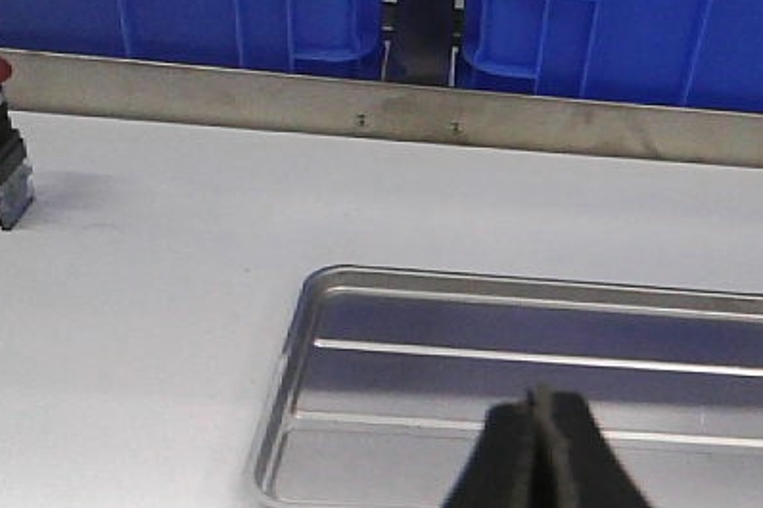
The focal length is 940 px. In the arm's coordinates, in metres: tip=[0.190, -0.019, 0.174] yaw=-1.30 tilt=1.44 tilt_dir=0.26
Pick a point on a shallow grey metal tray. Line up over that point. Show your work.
Shallow grey metal tray: pixel (721, 397)
Spot straight below the gripper: below the picture
Error right in the picture ≈ 0.090 m
Error up in the picture ≈ 0.226 m
Picture right, in the arm's axes = (cos(yaw), sin(yaw)) = (cos(-1.30), sin(-1.30)) = (0.267, -0.964)
Picture up, in the arm's axes = (-sin(yaw), cos(yaw)) = (0.964, 0.267)
Move = error right * picture right + error up * picture up = 0.090 * (0.267, -0.964) + 0.226 * (0.964, 0.267) = (0.242, -0.026) m
Target = tip + move = (0.190, -0.019) + (0.242, -0.026) = (0.432, -0.045) m
Distance to move = sqrt(0.242^2 + (-0.026)^2) = 0.243 m
Already lined up (within 0.02 m)? 0.243 >= 0.02, so no
